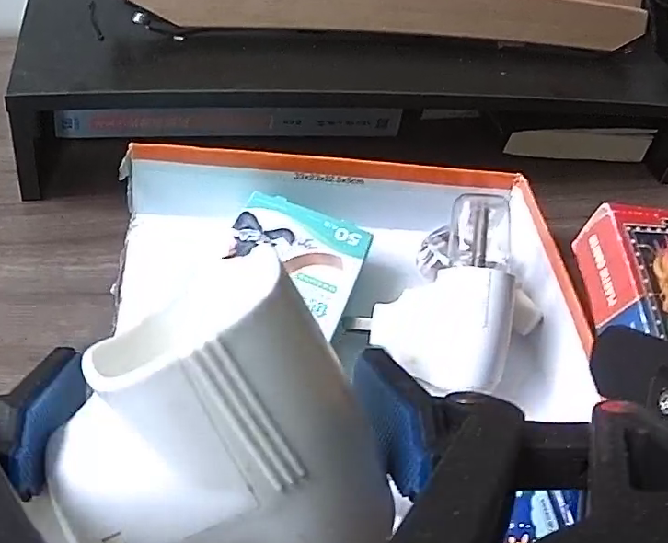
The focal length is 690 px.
Query: How far into the scene is the teal packet @ (316,269), counting from the camera (metres)? Return JSON.
Result: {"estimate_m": 0.335}
Query: Could you estimate how far the orange-edged shallow box @ (316,167) is from the camera (metres)? Return JSON.
Result: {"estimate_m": 0.371}
Query: How far does the camera sit from point (169,121) (metres)? Return JSON.
Result: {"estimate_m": 0.418}
Query: If you stretched a string from the white plug adapter @ (454,324) straight to point (313,99), how long would it be (metres)? Return JSON.
Result: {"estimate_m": 0.151}
Query: Length of the straight line joining point (51,421) and the white plastic cup @ (224,425) (metres)? Return JSON.
Result: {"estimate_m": 0.035}
